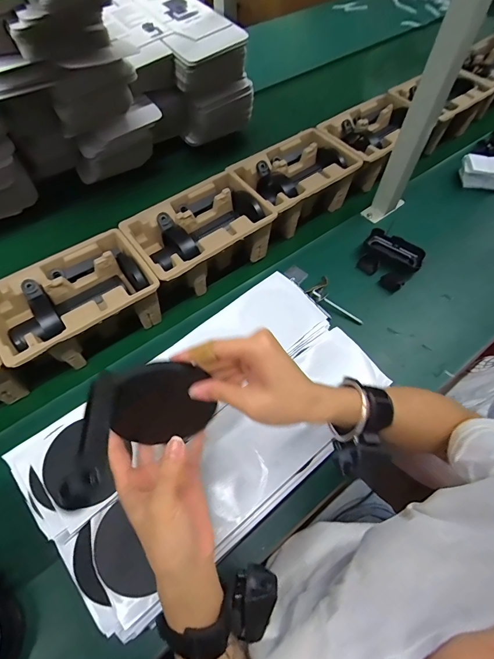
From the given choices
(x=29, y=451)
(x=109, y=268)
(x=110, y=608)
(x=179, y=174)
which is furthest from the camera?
(x=179, y=174)

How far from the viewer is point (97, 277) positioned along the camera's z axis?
55.8 centimetres

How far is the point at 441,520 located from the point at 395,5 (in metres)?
1.65

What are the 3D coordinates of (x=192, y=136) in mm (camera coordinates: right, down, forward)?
(-125, -445, 822)

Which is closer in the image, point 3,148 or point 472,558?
point 472,558

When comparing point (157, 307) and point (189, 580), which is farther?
point (157, 307)

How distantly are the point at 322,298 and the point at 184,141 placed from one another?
536mm

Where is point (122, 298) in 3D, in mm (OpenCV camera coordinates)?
(-178, -44, 509)

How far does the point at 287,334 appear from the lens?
485 millimetres

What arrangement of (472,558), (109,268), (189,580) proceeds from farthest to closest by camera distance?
(109,268) > (189,580) > (472,558)

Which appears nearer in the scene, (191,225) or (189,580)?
(189,580)

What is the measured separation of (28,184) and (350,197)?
0.66 meters

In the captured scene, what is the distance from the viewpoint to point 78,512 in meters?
0.38

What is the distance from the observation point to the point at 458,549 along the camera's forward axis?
0.27 metres

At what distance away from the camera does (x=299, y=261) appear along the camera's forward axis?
662mm

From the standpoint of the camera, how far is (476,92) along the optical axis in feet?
2.60

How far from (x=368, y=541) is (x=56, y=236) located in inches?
37.34

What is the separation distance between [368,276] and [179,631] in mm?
575

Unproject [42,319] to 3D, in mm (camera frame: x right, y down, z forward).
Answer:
(-282, -13, 491)

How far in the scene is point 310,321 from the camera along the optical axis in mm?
493

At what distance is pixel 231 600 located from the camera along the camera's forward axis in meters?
0.32

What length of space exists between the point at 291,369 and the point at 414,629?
0.19m

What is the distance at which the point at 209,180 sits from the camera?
2.072 feet
